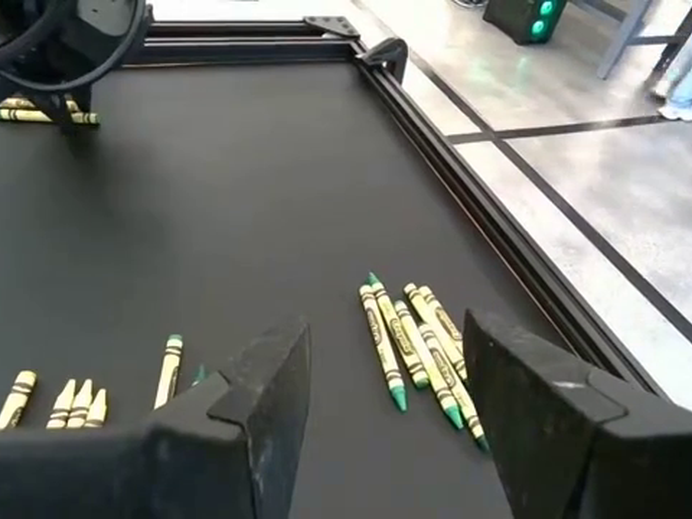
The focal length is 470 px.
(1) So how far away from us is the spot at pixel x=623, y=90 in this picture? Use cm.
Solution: Somewhere near 277 cm.
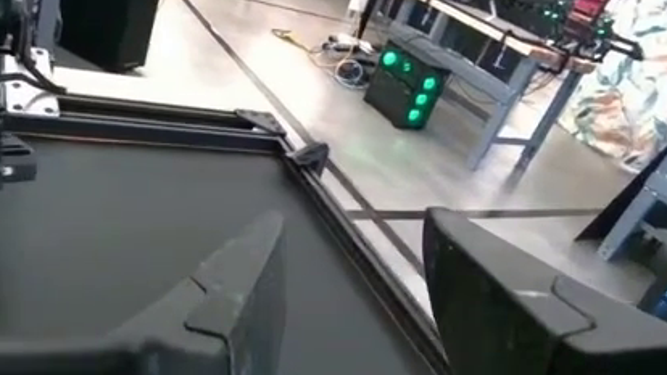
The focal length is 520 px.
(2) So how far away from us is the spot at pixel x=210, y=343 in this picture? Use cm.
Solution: Somewhere near 6 cm.
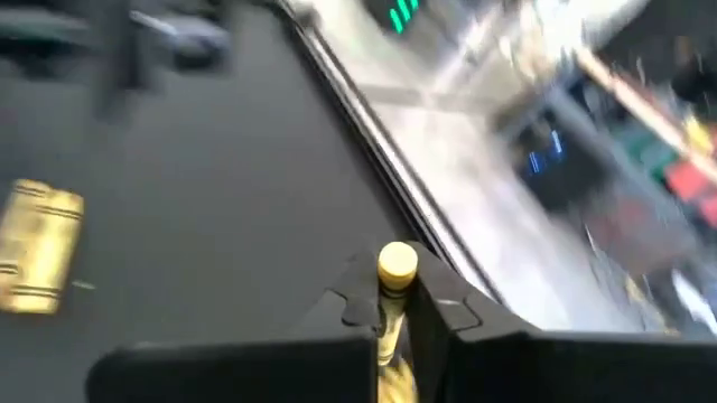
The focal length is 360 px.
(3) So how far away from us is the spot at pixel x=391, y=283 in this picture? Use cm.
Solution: Somewhere near 9 cm.
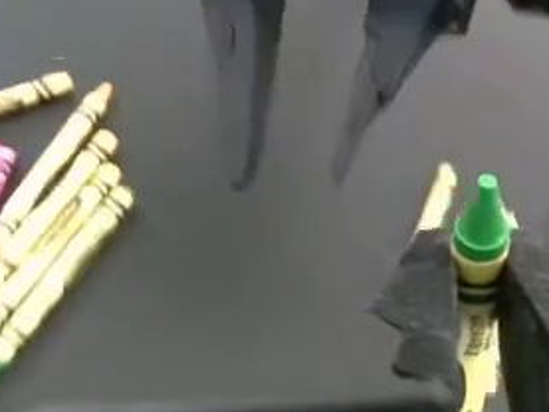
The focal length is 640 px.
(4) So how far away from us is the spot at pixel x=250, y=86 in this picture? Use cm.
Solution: Somewhere near 19 cm.
